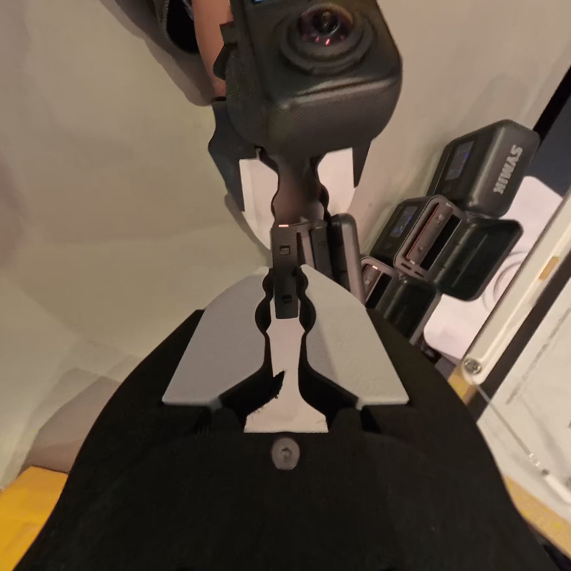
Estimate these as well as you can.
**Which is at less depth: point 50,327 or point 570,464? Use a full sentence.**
Of point 50,327 and point 570,464, the lower depth value goes to point 570,464.

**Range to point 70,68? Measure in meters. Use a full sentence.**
From the viewpoint of this photo, point 70,68 is 0.192 m away.

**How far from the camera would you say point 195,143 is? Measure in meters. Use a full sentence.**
The photo places point 195,143 at a depth of 0.218 m.

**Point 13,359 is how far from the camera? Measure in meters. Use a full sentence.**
Point 13,359 lies at roughly 0.239 m from the camera.

